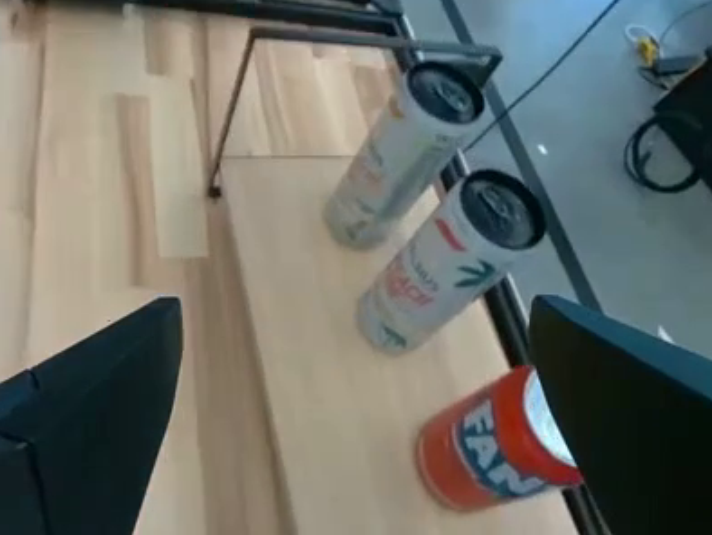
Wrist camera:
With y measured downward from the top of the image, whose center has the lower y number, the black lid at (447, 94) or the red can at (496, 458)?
the black lid
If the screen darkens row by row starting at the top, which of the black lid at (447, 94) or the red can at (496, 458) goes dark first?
the black lid
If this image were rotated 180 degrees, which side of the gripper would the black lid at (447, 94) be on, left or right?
left
